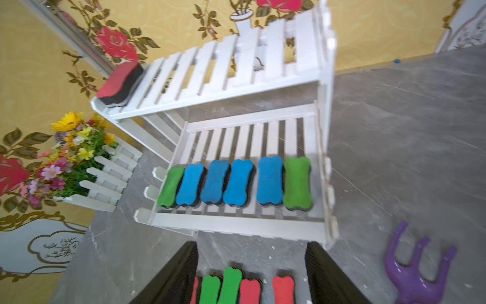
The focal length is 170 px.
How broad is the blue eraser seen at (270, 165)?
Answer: 0.034 metres
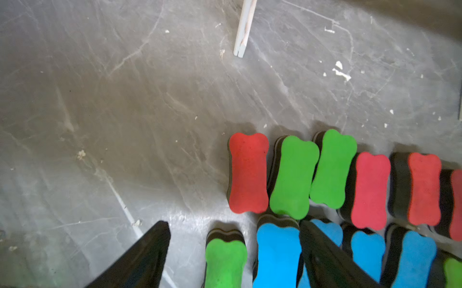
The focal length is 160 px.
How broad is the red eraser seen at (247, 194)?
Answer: 0.034 metres
